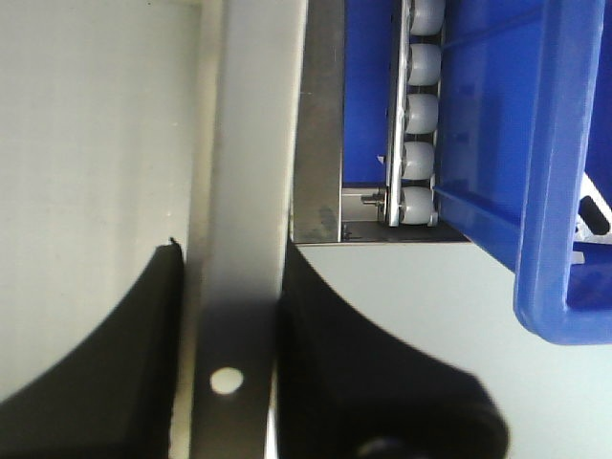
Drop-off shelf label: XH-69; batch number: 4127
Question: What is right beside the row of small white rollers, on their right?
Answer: A blue plastic container is right beside the rollers.

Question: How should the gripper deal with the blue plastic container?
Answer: Grip it firmly by its rim and keep it level while moving it.

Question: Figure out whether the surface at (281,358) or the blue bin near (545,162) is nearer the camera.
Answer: The surface at (281,358)

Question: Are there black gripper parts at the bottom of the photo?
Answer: Yes, black gripper parts show at the bottom.

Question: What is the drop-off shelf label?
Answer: XH-69

